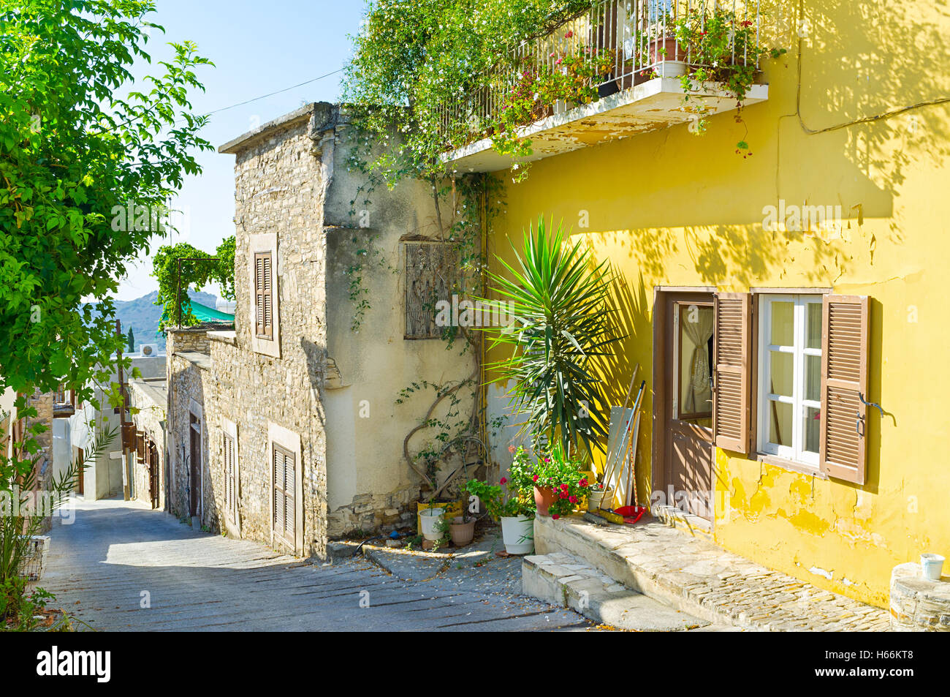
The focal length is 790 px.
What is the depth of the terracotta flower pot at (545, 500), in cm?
740.2
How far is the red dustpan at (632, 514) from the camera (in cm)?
716.8
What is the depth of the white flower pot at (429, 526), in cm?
876.6
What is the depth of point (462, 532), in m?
8.750
